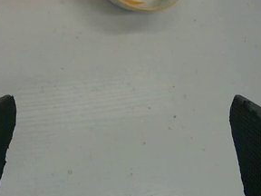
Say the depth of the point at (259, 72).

47.9 cm

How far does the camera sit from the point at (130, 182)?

38.1 cm

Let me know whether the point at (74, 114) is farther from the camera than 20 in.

no

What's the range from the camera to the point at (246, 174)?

13.1 cm

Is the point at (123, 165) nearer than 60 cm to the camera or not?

yes

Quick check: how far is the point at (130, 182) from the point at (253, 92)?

20.9 cm

